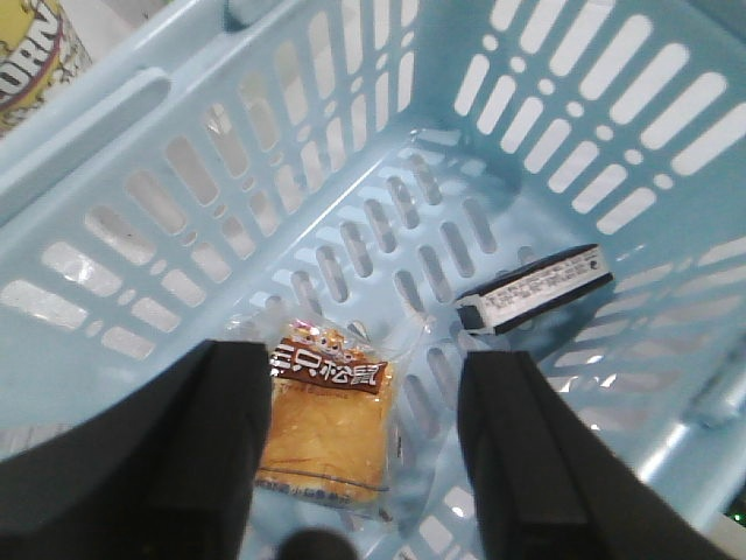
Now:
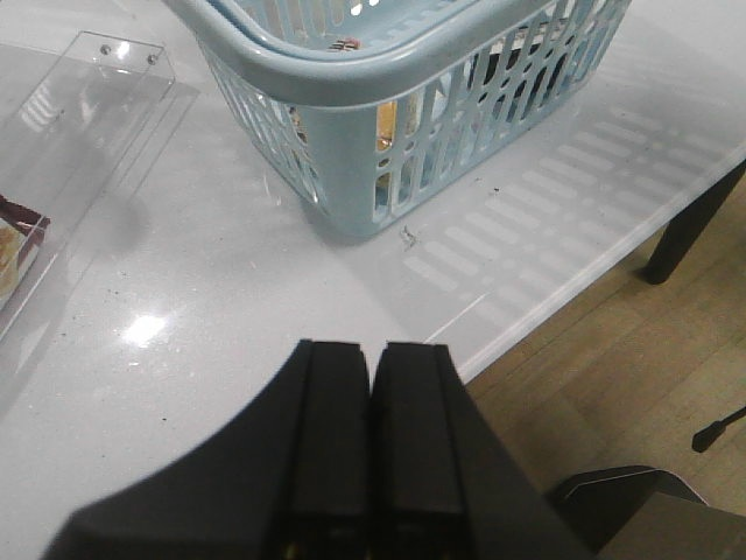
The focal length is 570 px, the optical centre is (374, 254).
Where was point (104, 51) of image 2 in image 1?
out of view
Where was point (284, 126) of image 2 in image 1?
out of view
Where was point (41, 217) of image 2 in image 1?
out of view
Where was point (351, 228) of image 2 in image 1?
out of view
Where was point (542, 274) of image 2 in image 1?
out of view
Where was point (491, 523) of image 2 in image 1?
on the gripper
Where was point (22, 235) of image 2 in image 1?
out of view
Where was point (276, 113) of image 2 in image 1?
out of view
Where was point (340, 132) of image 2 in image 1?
out of view
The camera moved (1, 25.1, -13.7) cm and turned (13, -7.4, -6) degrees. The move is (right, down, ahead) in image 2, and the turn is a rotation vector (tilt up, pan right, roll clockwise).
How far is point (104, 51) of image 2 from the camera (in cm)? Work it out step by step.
Match in image 1: out of view, so can't triangulate
Depth by eye ≈ 50.3 cm
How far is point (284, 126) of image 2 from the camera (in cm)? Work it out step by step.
Match in image 1: out of view, so can't triangulate
Depth by eye ≈ 32.5 cm
